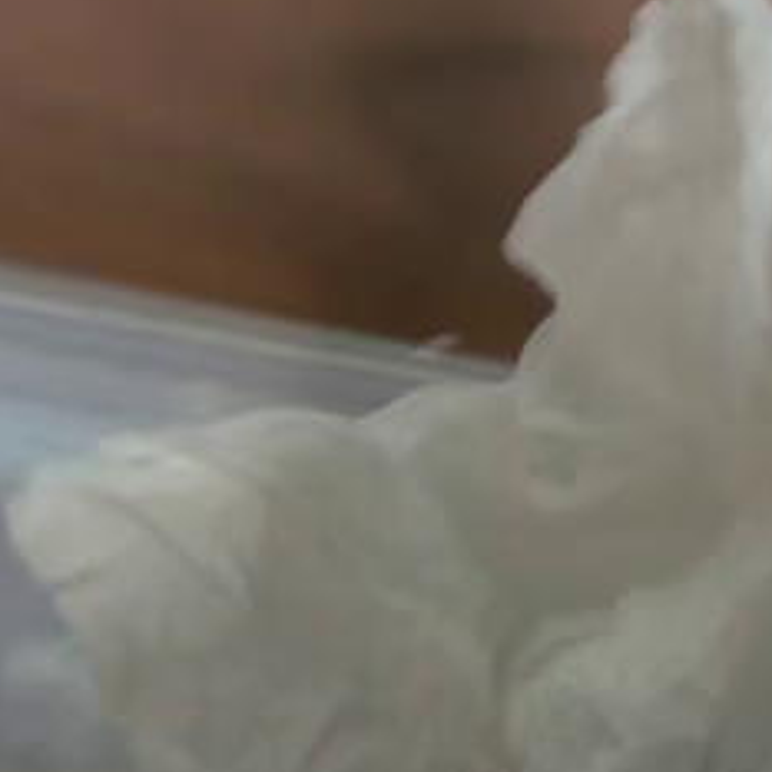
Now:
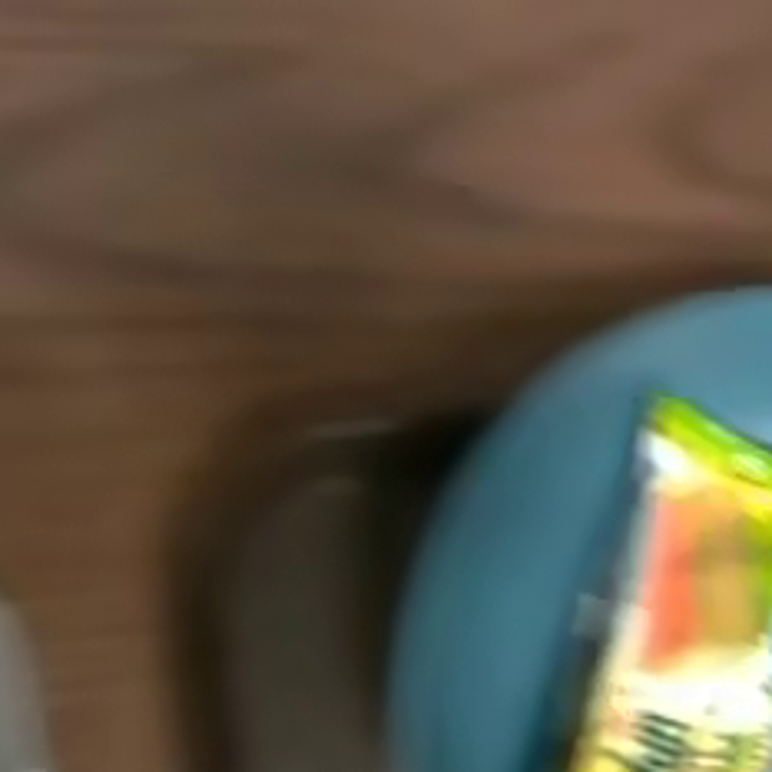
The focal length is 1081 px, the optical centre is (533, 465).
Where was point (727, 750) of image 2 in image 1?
out of view
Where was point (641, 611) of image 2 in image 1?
out of view
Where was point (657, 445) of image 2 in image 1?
out of view
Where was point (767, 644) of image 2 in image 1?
out of view
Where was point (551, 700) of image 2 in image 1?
out of view
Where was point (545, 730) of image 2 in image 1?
out of view
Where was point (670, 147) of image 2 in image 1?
out of view
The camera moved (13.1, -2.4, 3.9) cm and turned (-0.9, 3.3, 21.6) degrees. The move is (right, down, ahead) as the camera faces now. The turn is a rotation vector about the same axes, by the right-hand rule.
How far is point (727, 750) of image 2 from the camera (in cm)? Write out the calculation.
Same point in image 1: out of view, so can't triangulate
Estimated depth: about 25.5 cm
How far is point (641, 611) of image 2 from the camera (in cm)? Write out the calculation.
Same point in image 1: out of view, so can't triangulate
Estimated depth: about 25.9 cm
